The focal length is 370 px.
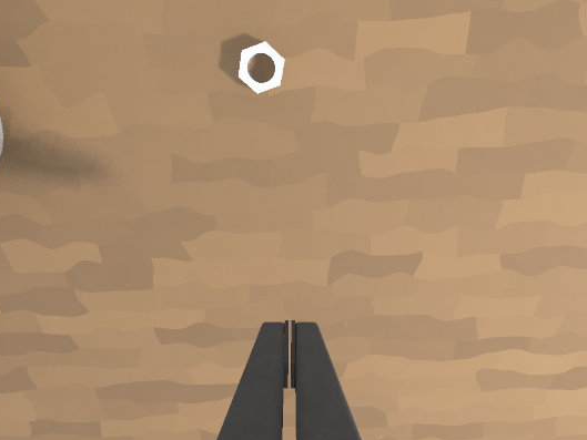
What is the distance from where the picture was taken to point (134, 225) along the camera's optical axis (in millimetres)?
172

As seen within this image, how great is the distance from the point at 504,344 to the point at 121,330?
205 mm

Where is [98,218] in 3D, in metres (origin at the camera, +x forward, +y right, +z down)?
(0.171, -0.091, -0.001)

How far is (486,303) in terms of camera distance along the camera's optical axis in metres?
0.19

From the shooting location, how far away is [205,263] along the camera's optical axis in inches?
7.09

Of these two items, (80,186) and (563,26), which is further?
(80,186)

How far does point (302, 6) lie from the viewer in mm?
137

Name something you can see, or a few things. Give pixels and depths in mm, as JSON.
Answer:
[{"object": "nut", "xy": [246, 67], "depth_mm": 137}]

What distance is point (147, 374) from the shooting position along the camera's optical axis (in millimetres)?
208

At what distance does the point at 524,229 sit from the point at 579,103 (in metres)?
0.06

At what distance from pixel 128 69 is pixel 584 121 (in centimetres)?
18.9

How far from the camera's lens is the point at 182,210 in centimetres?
16.9

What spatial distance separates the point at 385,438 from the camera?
0.750 ft

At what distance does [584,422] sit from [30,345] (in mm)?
322

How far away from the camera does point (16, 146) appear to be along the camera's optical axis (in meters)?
0.16

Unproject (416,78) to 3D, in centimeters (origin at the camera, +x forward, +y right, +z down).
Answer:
(14.7, 4.9, -5.7)

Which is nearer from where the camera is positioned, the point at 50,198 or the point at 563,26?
the point at 563,26
